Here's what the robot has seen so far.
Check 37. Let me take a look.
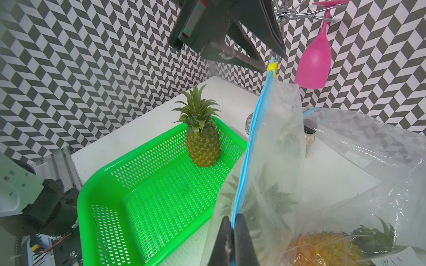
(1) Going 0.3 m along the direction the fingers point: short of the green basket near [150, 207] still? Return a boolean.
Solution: False
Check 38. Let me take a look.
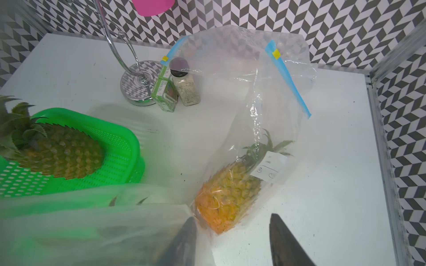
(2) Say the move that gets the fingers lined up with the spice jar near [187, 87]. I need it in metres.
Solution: 0.092 m to the left, then 0.027 m up.
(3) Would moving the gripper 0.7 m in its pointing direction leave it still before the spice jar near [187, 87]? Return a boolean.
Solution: False
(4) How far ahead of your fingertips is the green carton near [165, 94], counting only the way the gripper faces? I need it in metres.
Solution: Around 0.317 m.
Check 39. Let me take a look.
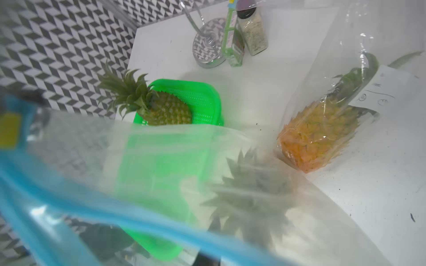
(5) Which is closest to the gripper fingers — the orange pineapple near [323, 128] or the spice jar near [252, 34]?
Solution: The orange pineapple.
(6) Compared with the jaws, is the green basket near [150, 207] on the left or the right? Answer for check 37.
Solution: Left.
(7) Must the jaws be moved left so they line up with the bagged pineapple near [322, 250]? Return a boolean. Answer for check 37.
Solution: False
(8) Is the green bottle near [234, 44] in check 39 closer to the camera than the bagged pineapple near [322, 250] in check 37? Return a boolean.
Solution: False
